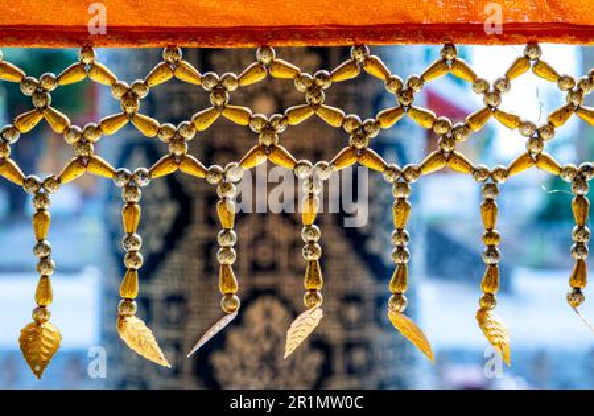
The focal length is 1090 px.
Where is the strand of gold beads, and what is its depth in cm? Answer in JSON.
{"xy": [40, 329], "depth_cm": 43.9}
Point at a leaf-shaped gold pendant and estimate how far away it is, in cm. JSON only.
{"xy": [40, 345], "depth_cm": 43.5}
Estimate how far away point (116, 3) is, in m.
0.443
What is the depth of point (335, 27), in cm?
43.9
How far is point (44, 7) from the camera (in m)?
0.441
